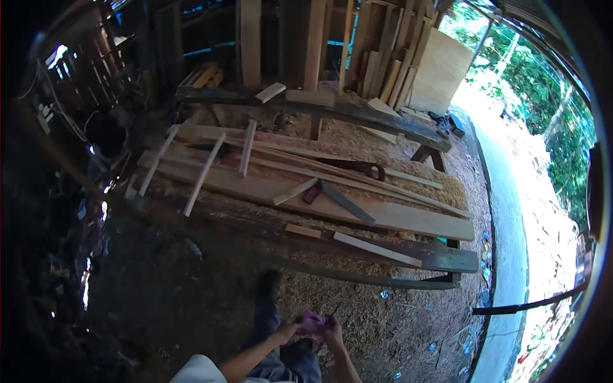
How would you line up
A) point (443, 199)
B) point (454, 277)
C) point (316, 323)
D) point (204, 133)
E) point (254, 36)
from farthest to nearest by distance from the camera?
point (254, 36) → point (204, 133) → point (443, 199) → point (454, 277) → point (316, 323)

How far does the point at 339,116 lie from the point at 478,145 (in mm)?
2709

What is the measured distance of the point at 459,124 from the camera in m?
2.17

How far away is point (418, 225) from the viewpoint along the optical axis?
2.676 ft

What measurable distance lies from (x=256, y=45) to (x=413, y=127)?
5.464 feet

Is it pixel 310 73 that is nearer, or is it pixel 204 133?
pixel 204 133

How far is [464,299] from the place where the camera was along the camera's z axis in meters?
1.04

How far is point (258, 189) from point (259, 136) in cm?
33.7

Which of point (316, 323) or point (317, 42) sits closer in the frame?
point (316, 323)

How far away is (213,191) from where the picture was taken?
2.868 feet

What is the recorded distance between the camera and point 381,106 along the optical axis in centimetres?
202.5

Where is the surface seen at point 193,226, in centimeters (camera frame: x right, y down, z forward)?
(-76.8, 24.6, 123.8)

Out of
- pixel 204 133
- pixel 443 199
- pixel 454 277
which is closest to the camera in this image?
pixel 454 277

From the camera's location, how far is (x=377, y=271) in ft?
4.01

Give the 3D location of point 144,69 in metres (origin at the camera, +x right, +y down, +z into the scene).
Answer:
(-2.428, -1.897, 1.833)

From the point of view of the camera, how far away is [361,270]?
1.21 metres

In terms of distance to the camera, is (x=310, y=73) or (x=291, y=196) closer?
(x=291, y=196)

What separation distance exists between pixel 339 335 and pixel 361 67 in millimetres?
2320

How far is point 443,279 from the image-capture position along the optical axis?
2.507 ft

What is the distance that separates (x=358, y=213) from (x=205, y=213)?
0.70 m

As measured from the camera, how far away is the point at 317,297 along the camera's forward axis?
1.18m

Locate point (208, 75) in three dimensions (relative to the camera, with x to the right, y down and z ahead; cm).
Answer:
(-108.9, -136.4, 182.0)

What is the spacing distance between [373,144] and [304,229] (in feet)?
4.63
